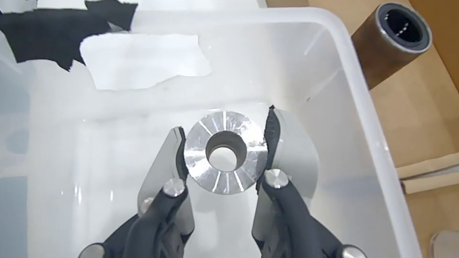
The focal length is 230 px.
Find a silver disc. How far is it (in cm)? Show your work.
Location: (202, 167)
Edge pixels: (218, 193), (233, 112)
Span in pixels = √((233 - 218)² + (193 - 112)²) = 82 px
Actual span ≈ 3.9 cm
Distance = focal length · actual span / span in pixels = 230 · 3.9 / 82 = 10.9 cm
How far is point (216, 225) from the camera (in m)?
0.178
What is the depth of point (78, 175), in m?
0.178
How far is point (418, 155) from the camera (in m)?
0.212
